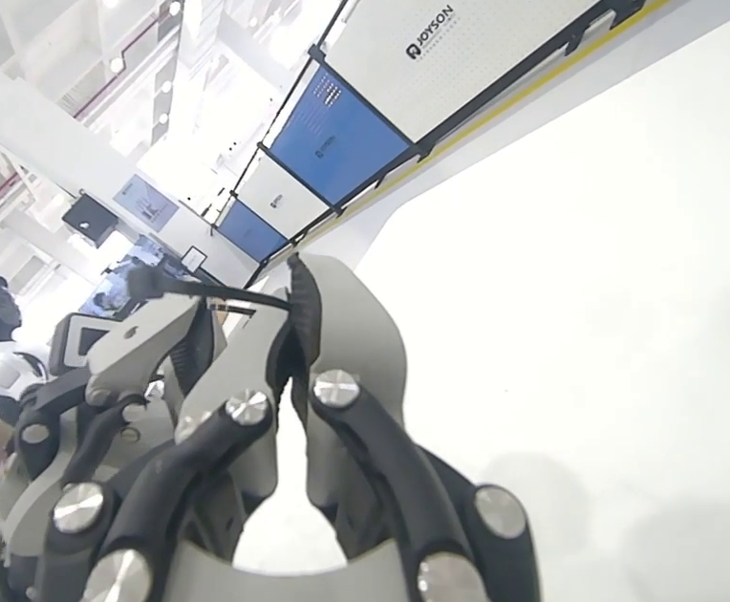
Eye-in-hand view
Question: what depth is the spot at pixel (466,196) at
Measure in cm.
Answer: 49.7 cm

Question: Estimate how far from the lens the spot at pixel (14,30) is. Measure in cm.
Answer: 479.2 cm

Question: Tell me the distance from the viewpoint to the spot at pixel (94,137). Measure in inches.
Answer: 177.3 in

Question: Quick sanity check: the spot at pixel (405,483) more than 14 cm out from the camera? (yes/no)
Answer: No

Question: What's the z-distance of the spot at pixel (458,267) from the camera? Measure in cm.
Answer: 41.7 cm

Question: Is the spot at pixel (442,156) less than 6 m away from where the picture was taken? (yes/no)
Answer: Yes

